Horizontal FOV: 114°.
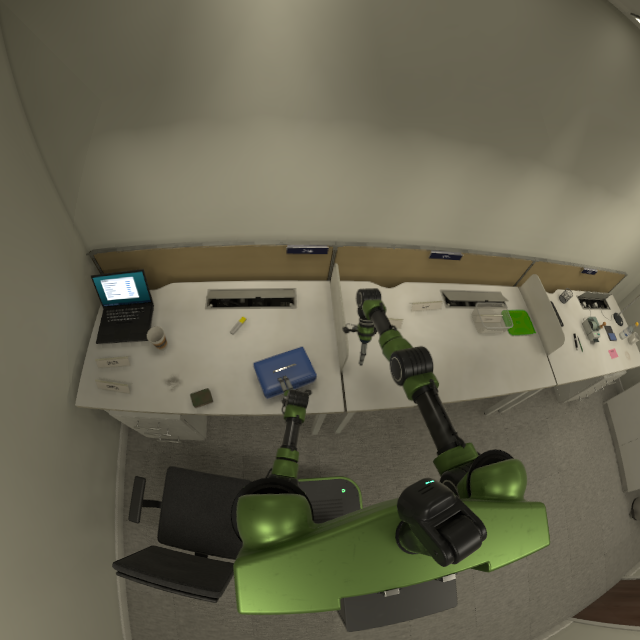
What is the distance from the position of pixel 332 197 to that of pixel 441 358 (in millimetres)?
988

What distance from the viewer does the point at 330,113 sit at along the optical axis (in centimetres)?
105.1

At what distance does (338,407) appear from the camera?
143.0 cm

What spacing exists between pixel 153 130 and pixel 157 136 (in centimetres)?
3.2

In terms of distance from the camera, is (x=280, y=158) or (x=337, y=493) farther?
(x=337, y=493)

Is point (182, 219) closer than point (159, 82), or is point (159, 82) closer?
point (159, 82)

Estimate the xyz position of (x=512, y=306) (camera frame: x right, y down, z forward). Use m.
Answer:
(1.279, -0.090, 1.881)

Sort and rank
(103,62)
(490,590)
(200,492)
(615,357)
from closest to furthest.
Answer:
(103,62) → (200,492) → (490,590) → (615,357)

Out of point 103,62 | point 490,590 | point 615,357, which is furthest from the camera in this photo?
point 615,357

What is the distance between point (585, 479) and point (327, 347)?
270.3cm

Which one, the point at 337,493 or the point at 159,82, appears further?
the point at 337,493

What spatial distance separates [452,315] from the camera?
1.780 m

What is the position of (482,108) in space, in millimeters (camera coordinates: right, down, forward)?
(666, -866, 1006)

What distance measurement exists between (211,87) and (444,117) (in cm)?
90.7

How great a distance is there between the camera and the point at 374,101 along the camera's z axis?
101.0cm

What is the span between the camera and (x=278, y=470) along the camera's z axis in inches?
36.89

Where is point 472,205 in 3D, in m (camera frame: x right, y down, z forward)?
(0.787, -0.591, 1.467)

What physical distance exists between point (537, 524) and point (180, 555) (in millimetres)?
1394

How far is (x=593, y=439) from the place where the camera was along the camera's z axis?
84.82 inches

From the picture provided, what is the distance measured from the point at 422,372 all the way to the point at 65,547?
1800mm

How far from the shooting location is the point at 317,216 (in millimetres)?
1501

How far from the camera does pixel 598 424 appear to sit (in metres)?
2.240

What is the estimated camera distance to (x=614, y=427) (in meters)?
2.136
